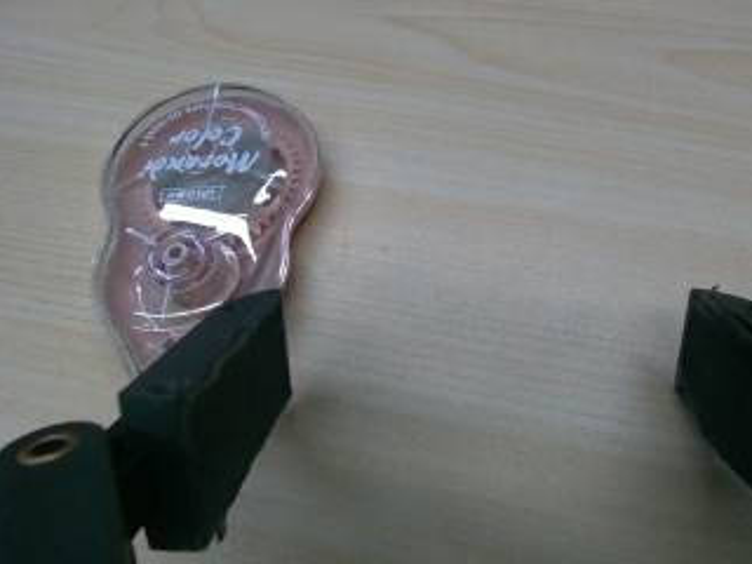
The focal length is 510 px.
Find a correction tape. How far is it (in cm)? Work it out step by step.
Position in the image: (210, 182)
Edges: (96, 270), (313, 139)
Size in the image = sqrt((313 - 96)^2 + (270 - 139)^2) = 253 px
Actual size ≈ 5.7 cm
Distance from the camera = focal length * actual size / size in the image = 510 * 5.7 / 253 = 11.5 cm
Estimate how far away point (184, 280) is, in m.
0.107
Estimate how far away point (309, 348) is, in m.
0.113
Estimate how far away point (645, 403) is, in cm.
10.5
